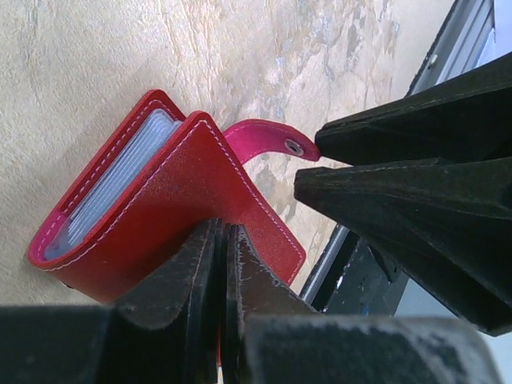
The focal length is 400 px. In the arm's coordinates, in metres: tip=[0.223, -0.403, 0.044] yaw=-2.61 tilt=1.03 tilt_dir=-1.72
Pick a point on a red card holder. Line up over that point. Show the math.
Red card holder: pixel (191, 187)
Where the gripper would land: (166, 213)
Error right in the picture ≈ -0.012 m (measured parallel to the ground, though from here the point appears right of the landing spot)
Error up in the picture ≈ 0.017 m
Picture right, in the arm's axes = (cos(yaw), sin(yaw)) = (cos(-2.61), sin(-2.61)) = (-0.862, -0.507)
Picture up, in the arm's axes = (-sin(yaw), cos(yaw)) = (0.507, -0.862)
Move = error right × picture right + error up × picture up = -0.012 × (-0.862, -0.507) + 0.017 × (0.507, -0.862) = (0.019, -0.009) m
Target = tip + move = (0.223, -0.403) + (0.019, -0.009) = (0.242, -0.412) m
Distance to move = √(0.019² + (-0.009)²) = 0.021 m
Lined up before moving (within 0.02 m)? 0.021 ≥ 0.02, so no
